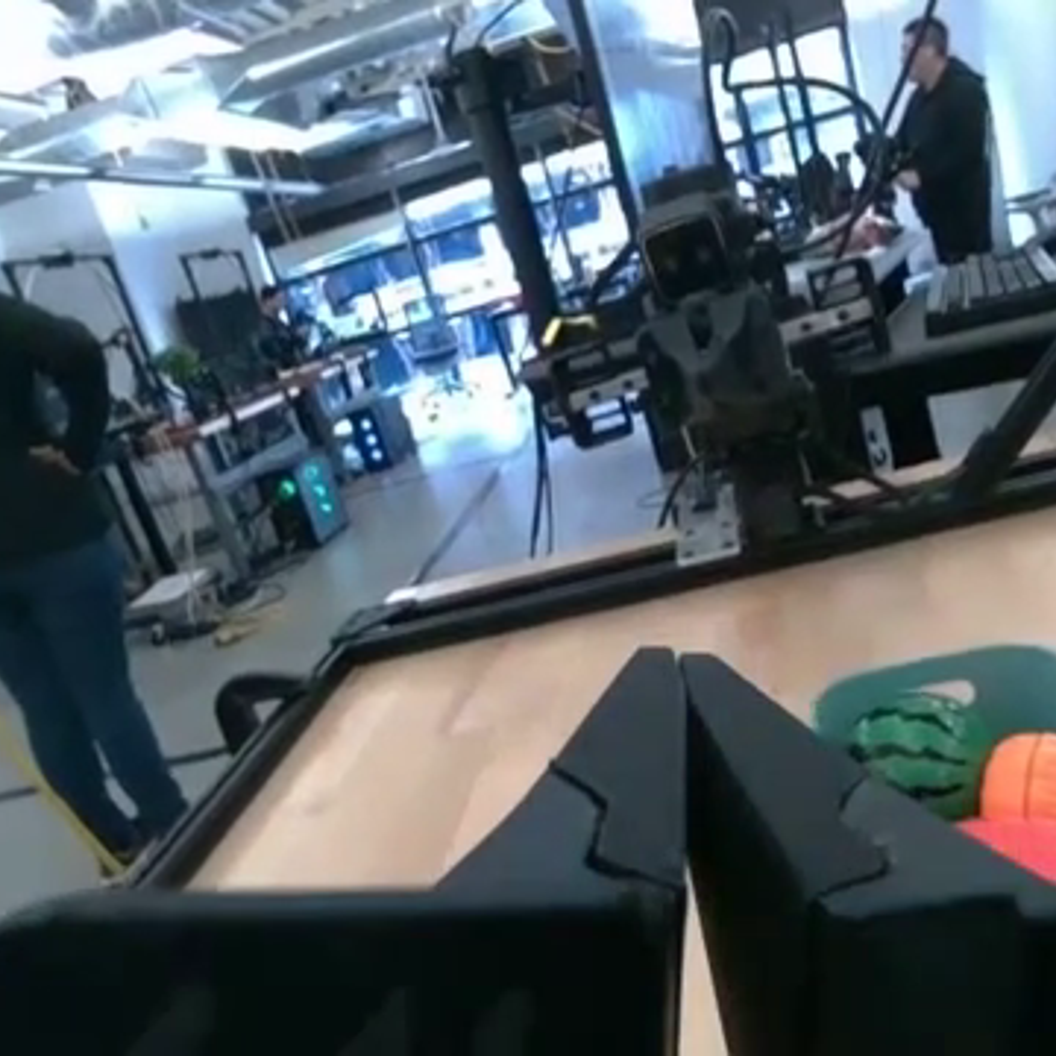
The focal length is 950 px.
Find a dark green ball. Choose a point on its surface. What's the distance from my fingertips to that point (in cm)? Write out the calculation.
Where the fingertips would meet: pixel (688, 703), depth ≈ 11.0 cm
Dark green ball: pixel (922, 746), depth ≈ 35.5 cm
Forward = object depth − fingertip depth = 35.5 − 11.0 = 24.5 cm
Right of the fingertips ≈ 11.1 cm
Down from the fingertips ≈ 5.9 cm
Straight-line distance = √(forward² + right² + down²) = √(24.5² + 11.1² + 5.9²) = 27.5 cm
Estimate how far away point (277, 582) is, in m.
4.530
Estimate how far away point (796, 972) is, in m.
0.065
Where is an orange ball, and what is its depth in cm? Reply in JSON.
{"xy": [1045, 778], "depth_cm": 32.5}
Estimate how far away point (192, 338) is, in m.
4.714
